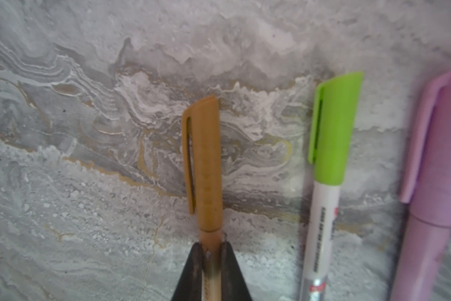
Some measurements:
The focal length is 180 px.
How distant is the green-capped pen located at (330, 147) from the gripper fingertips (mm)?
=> 74
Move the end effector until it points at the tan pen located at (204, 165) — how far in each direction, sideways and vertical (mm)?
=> 2 to the left, 44 up
